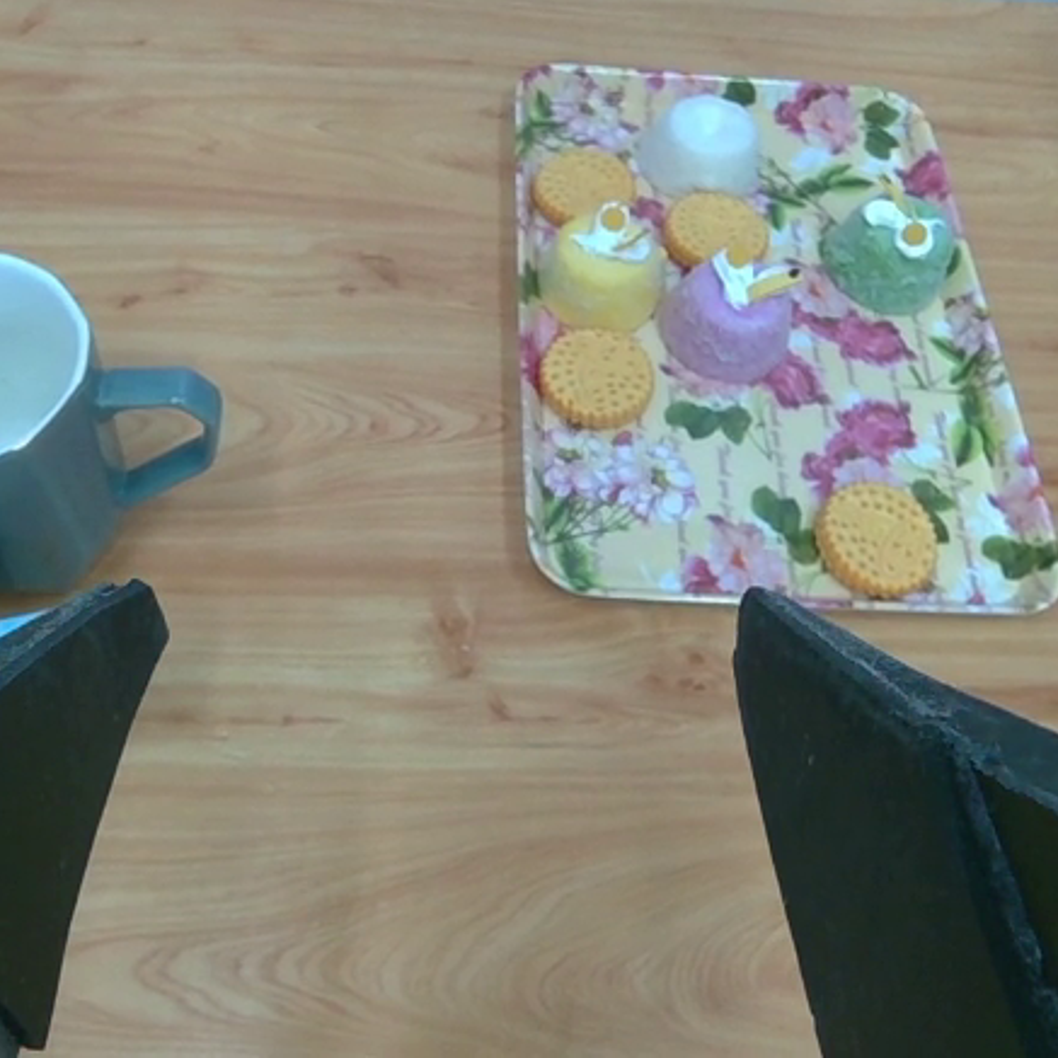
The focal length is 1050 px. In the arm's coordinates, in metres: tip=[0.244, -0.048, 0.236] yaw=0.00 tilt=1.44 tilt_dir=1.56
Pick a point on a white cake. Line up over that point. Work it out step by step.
White cake: at (698, 144)
Where the gripper would land: (398, 903)
Offset right in the picture: about 0.131 m
Offset up in the picture: about 0.333 m
Picture right, in the arm's axes = (cos(yaw), sin(yaw)) = (cos(0.00), sin(0.00)) = (1.000, 0.000)
Picture up, in the arm's axes = (-sin(yaw), cos(yaw)) = (0.000, 1.000)
Move = offset right * picture right + offset up * picture up = 0.131 * (1.000, 0.000) + 0.333 * (0.000, 1.000) = (0.131, 0.333) m
Target = tip + move = (0.244, -0.048) + (0.131, 0.333) = (0.375, 0.285) m
Distance to move = sqrt(0.131^2 + 0.333^2) = 0.358 m
Already lined up (within 0.02 m)? 0.358 >= 0.02, so no
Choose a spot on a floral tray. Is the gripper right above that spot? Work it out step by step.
Floral tray: at (669, 502)
Where the gripper would land: (398, 903)
Offset right in the picture: about 0.105 m
Offset up in the picture: about 0.154 m
Picture right, in the arm's axes = (cos(yaw), sin(yaw)) = (cos(0.00), sin(0.00)) = (1.000, 0.000)
Picture up, in the arm's axes = (-sin(yaw), cos(yaw)) = (0.000, 1.000)
Move = offset right * picture right + offset up * picture up = 0.105 * (1.000, 0.000) + 0.154 * (0.000, 1.000) = (0.105, 0.154) m
Target = tip + move = (0.244, -0.048) + (0.105, 0.154) = (0.349, 0.106) m
Distance to move = sqrt(0.105^2 + 0.154^2) = 0.186 m
Lined up (within 0.02 m)? 0.186 >= 0.02, so no
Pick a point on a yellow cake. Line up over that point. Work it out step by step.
Yellow cake: at (606, 260)
Where the gripper would land: (398, 903)
Offset right in the picture: about 0.081 m
Offset up in the picture: about 0.254 m
Picture right, in the arm's axes = (cos(yaw), sin(yaw)) = (cos(0.00), sin(0.00)) = (1.000, 0.000)
Picture up, in the arm's axes = (-sin(yaw), cos(yaw)) = (0.000, 1.000)
Move = offset right * picture right + offset up * picture up = 0.081 * (1.000, 0.000) + 0.254 * (0.000, 1.000) = (0.081, 0.254) m
Target = tip + move = (0.244, -0.048) + (0.081, 0.254) = (0.325, 0.206) m
Distance to move = sqrt(0.081^2 + 0.254^2) = 0.267 m
Already lined up (within 0.02 m)? 0.267 >= 0.02, so no
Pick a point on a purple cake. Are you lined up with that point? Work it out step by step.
Purple cake: at (727, 313)
Where the gripper would land: (398, 903)
Offset right in the picture: about 0.130 m
Offset up in the picture: about 0.228 m
Picture right, in the arm's axes = (cos(yaw), sin(yaw)) = (cos(0.00), sin(0.00)) = (1.000, 0.000)
Picture up, in the arm's axes = (-sin(yaw), cos(yaw)) = (0.000, 1.000)
Move = offset right * picture right + offset up * picture up = 0.130 * (1.000, 0.000) + 0.228 * (0.000, 1.000) = (0.130, 0.228) m
Target = tip + move = (0.244, -0.048) + (0.130, 0.228) = (0.374, 0.180) m
Distance to move = sqrt(0.130^2 + 0.228^2) = 0.262 m
Lined up (within 0.02 m)? 0.262 >= 0.02, so no
